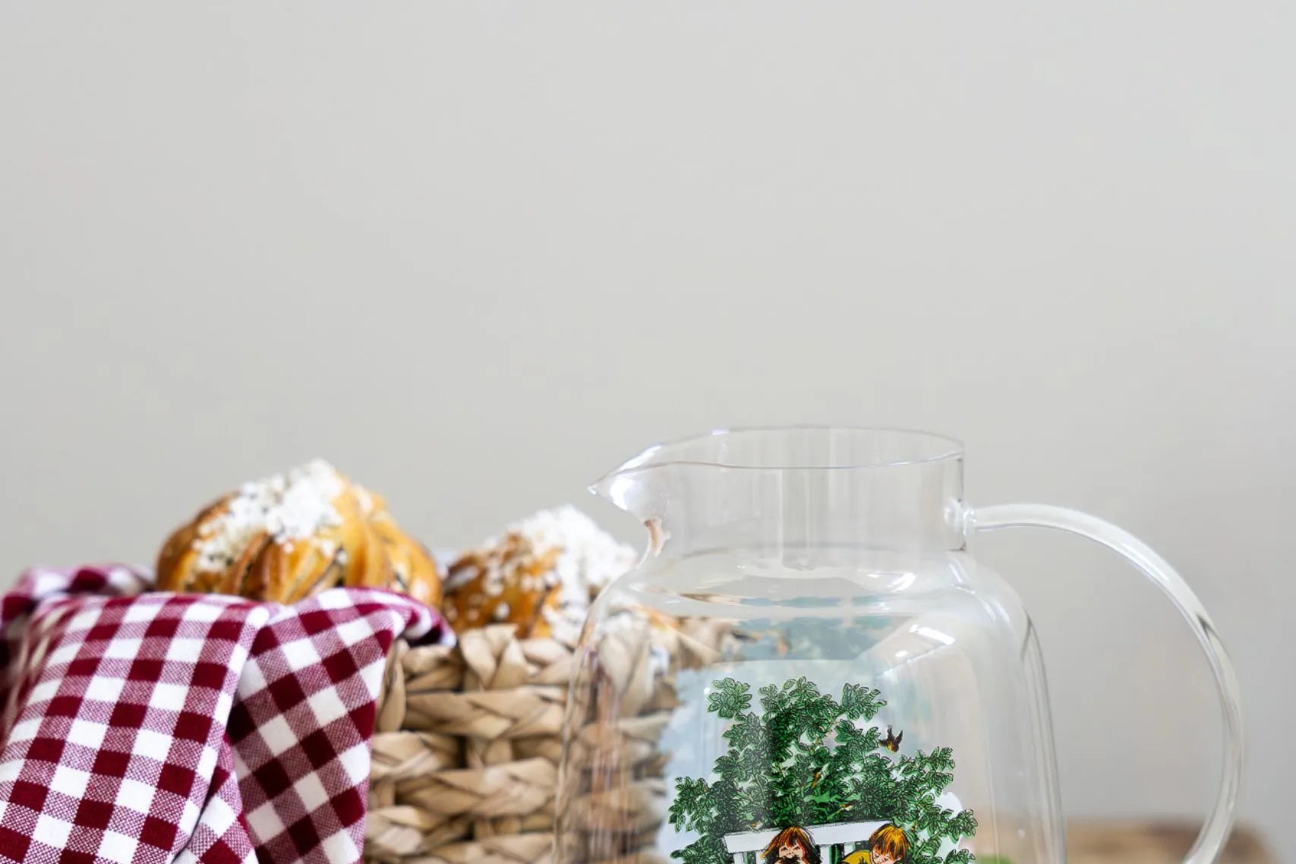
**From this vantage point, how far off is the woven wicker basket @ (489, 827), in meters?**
0.796

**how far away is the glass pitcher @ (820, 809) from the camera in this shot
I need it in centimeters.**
69.5

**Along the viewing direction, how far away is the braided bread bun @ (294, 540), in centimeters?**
80.0

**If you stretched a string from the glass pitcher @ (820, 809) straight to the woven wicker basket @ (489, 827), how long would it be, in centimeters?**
14.2

